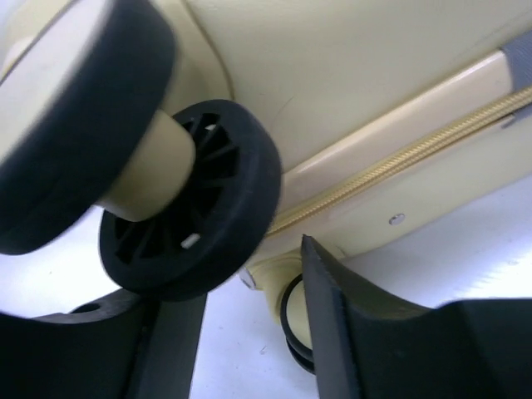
After rotating the image 180 degrees, does the cream-and-black caster at 185,183 appear to the left of the zipper at 501,108?
Answer:
no
If depth keying removed only the more distant of the zipper at 501,108 and the caster wheel at 174,255, would the caster wheel at 174,255 stay in the picture?
Answer:
yes
Is the x-value of the zipper at 501,108 larger than that of the cream-and-black caster at 185,183 in the image?
Answer:
yes
If you read the image row by row starting at the bottom edge, which of the zipper at 501,108 or the caster wheel at 174,255 comes up first?
Answer:
the caster wheel
After rotating the image 180 degrees, would the cream-and-black caster at 185,183 be shown lower than the zipper at 501,108?
Answer:
no
If each object's y is its pixel distance from the top edge of the image, which is farther from zero, the caster wheel at 174,255 or the cream-and-black caster at 185,183?
Answer:
the caster wheel
